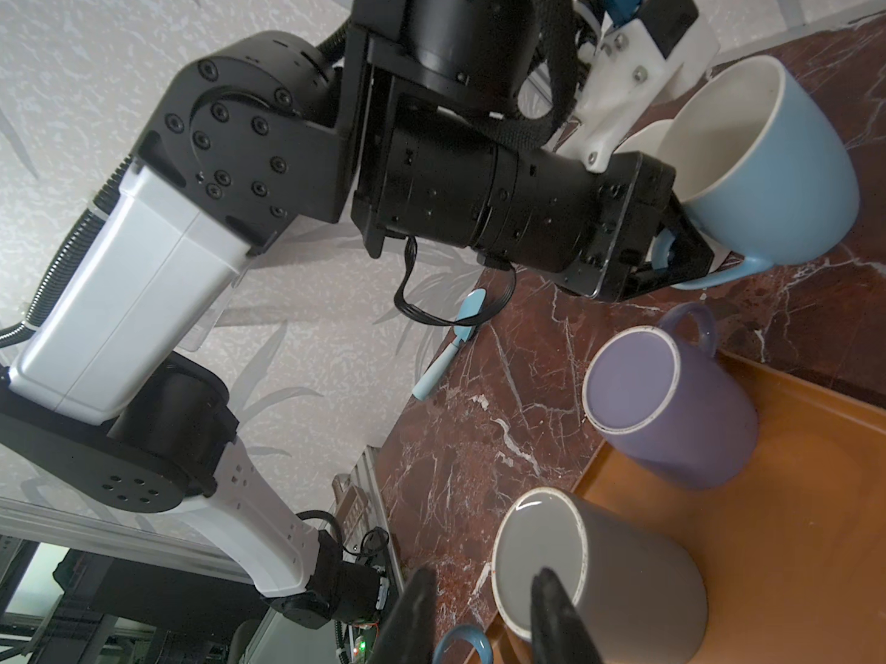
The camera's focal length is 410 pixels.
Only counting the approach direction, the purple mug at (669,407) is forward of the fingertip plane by 13.8 cm.
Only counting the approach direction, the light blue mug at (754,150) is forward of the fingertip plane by 16.2 cm.
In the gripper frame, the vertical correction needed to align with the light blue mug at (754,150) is 8.0 cm up.
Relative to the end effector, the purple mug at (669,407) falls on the right.
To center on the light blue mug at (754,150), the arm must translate right.
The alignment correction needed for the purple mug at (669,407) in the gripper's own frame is 11.5 cm right and 4.9 cm down.
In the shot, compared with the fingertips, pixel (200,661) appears lower.
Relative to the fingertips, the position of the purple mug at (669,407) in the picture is higher.
